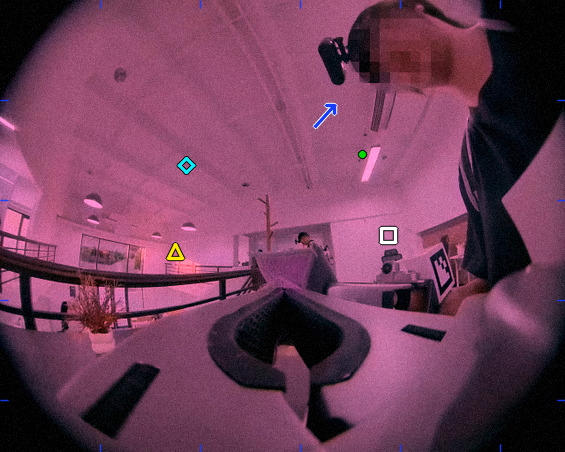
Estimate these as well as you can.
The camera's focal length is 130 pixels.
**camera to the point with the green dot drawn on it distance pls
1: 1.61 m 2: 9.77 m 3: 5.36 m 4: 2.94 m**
4

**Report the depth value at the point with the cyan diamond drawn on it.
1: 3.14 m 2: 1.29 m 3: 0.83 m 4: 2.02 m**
1

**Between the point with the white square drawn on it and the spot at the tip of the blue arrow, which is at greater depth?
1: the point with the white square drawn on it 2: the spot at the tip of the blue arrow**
1

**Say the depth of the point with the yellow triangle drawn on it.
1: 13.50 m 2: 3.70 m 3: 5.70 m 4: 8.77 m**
3

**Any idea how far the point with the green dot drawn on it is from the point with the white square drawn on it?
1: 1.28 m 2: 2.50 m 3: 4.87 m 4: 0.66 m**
2

